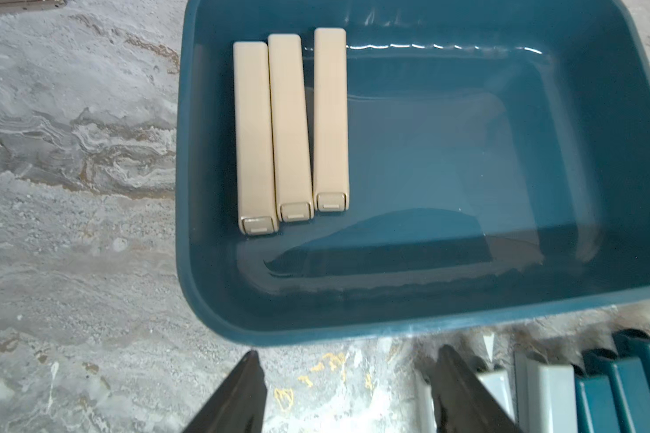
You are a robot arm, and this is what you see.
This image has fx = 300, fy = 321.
### What's the end-to-end length of the beige bar at pixel (294, 190)?
Maybe 14.0 centimeters.

